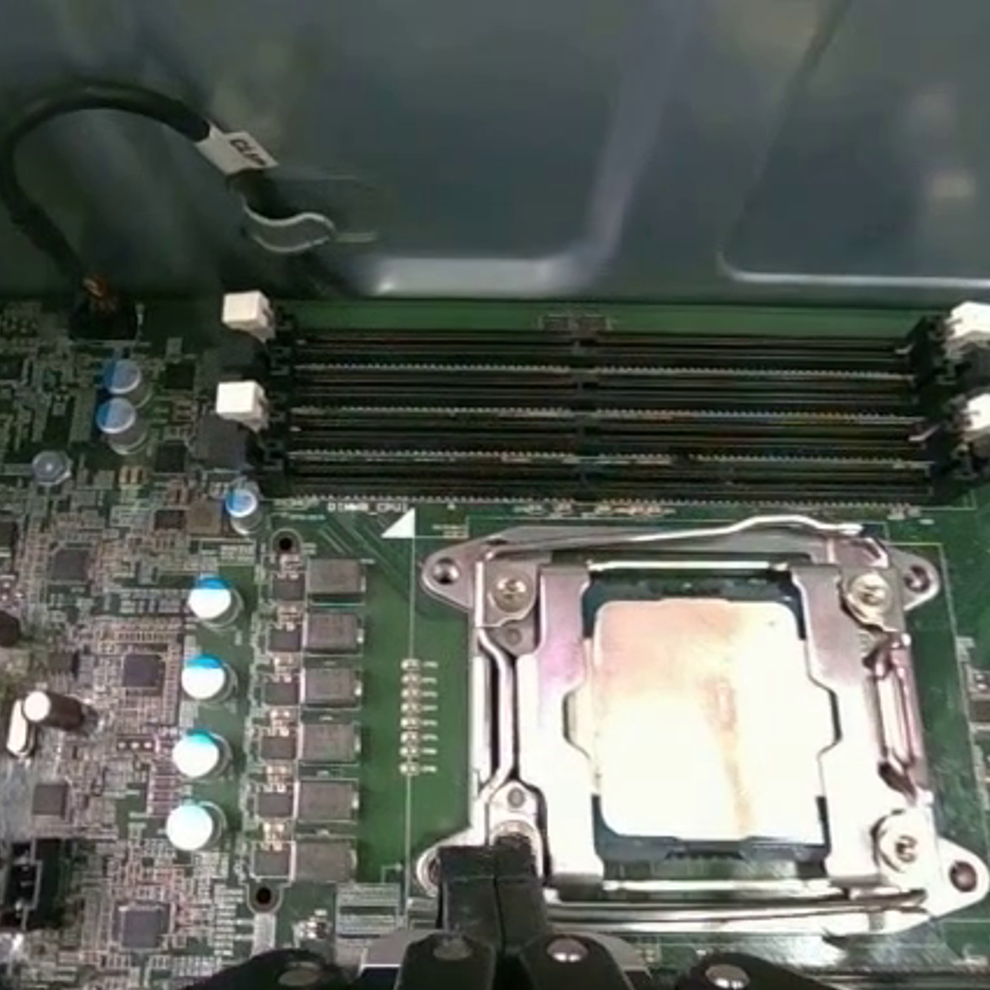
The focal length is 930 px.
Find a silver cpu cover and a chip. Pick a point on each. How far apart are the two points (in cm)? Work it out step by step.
Silver cpu cover: pixel (697, 695), depth ≈ 16.9 cm
Chip: pixel (143, 925), depth ≈ 16.3 cm
Difference across the image ≈ 10.7 cm
Depth difference = 16.9 − 16.3 = 0.6 cm
Straight-line distance = √(difference across the image² + depth difference²) = √(10.7² + 0.6²) = 10.7 cm
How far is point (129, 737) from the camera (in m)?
0.17
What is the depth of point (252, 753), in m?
0.17
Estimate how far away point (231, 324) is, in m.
0.18
